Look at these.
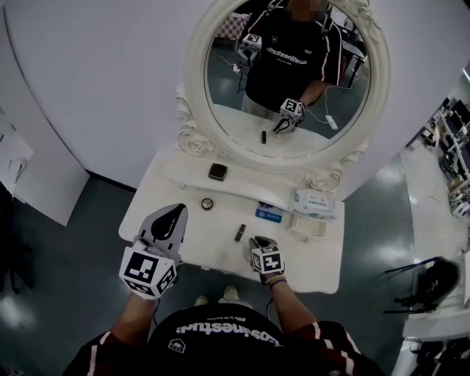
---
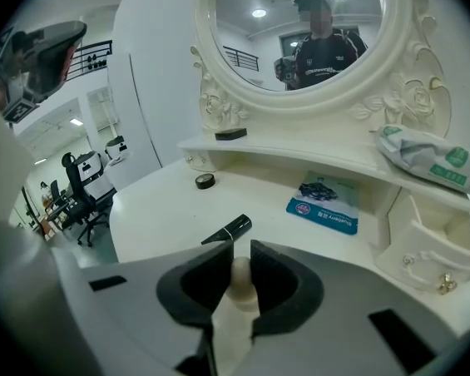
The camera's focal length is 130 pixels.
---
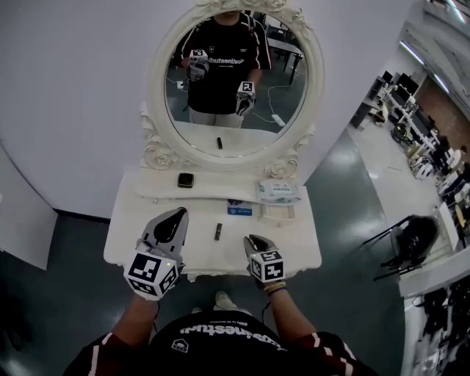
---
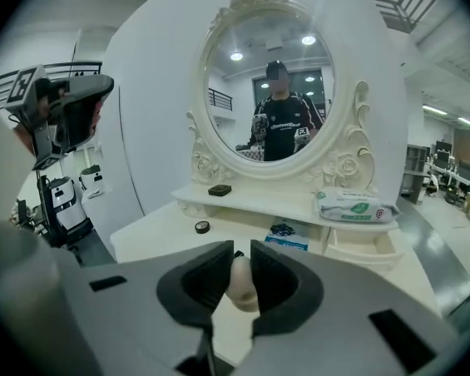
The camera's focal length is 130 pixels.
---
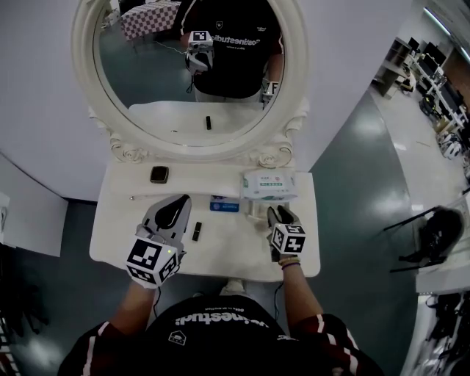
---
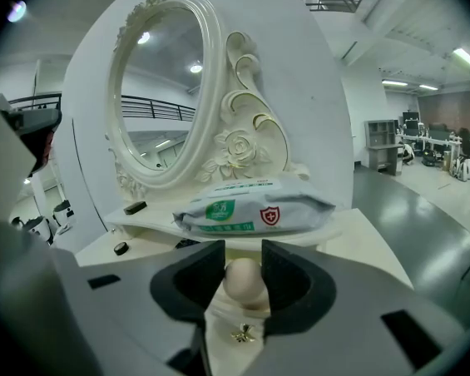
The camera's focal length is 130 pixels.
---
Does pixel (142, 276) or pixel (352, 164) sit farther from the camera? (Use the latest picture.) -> pixel (352, 164)
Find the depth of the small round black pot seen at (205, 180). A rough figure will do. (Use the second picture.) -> approx. 305 mm
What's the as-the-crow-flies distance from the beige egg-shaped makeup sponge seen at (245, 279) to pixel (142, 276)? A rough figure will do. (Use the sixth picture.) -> approx. 80 mm
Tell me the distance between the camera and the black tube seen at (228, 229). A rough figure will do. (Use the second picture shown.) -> approx. 169 mm
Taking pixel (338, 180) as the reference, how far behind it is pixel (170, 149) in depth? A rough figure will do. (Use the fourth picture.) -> approx. 342 mm
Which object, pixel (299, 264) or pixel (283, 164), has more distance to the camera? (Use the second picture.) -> pixel (283, 164)
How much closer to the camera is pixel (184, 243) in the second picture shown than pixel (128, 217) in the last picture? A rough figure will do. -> 142 mm
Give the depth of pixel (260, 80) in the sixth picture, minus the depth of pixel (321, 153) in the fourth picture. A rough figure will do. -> -88 mm
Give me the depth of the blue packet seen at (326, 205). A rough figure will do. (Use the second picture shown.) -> approx. 181 mm
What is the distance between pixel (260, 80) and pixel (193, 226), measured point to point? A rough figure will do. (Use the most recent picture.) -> approx. 282 mm
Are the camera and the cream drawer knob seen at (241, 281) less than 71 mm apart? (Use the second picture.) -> no
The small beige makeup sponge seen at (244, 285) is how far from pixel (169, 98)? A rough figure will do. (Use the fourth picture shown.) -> approx. 730 mm
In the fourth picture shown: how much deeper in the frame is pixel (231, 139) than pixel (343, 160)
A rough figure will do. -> approx. 214 mm
